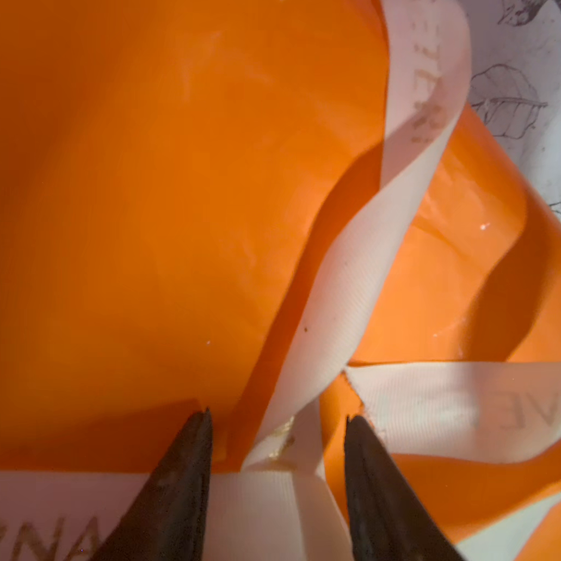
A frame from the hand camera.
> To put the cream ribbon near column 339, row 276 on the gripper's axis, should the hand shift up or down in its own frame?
In the gripper frame, the vertical direction toward the cream ribbon near column 339, row 276 is up.
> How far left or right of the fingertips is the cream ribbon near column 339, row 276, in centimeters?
The TCP must translate sideways to align with the cream ribbon near column 339, row 276, by 1.7 cm to the right.
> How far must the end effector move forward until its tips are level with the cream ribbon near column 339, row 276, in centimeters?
The forward distance from the fingertips along the gripper's axis to the cream ribbon near column 339, row 276 is 1.6 cm.
